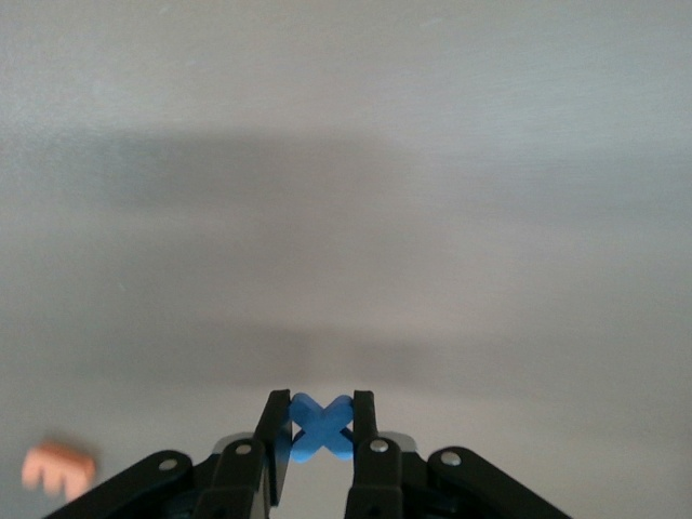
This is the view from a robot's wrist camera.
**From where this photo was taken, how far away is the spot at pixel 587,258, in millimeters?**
Maybe 191 mm.

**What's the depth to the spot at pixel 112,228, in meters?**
Its depth is about 0.192 m.

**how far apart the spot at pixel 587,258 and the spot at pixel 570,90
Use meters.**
roughly 0.075 m

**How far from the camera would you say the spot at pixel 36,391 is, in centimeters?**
About 21.6 cm.

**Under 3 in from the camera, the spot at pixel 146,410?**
no

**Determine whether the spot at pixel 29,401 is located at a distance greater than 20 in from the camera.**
no

